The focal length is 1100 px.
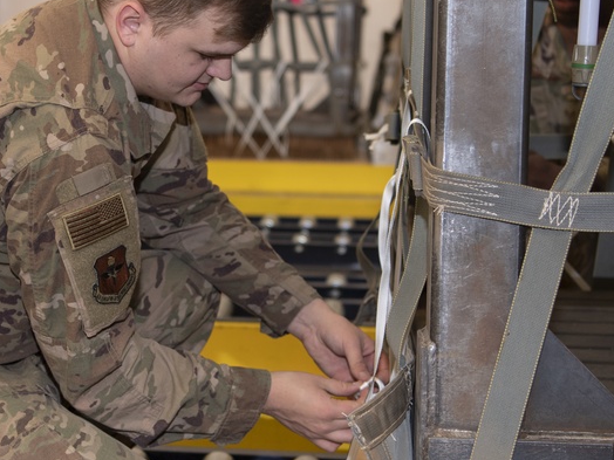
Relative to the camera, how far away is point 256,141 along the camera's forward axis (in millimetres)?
7748

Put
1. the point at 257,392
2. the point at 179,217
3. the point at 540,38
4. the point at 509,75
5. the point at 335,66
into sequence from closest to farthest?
the point at 509,75
the point at 257,392
the point at 179,217
the point at 540,38
the point at 335,66

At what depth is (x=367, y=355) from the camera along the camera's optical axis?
226cm

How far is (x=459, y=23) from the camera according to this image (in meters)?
1.51

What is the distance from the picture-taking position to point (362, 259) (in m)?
2.26

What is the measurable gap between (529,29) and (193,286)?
114cm

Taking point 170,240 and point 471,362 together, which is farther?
point 170,240

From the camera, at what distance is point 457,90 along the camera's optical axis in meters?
1.53

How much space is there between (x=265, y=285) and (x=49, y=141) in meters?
0.74

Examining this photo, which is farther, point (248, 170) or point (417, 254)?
point (248, 170)

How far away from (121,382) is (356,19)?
5.56 metres

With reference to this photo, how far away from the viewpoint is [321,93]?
29.9 ft

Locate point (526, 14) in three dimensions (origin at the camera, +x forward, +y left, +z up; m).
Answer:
(1.51, -0.30, 0.29)

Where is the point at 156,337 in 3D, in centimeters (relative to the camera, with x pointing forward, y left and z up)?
(234, 32, -23)

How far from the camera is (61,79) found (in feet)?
5.92

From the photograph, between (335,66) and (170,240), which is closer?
(170,240)

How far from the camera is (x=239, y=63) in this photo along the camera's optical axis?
6922 mm

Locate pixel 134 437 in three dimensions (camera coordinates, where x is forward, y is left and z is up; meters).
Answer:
(1.92, 0.30, -0.36)

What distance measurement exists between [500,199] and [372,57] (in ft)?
26.8

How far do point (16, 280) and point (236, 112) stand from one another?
5.40 m

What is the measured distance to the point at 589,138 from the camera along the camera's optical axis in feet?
4.87

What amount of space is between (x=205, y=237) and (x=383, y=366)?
0.57 m

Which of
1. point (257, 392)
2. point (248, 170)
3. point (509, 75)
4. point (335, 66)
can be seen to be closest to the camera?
point (509, 75)
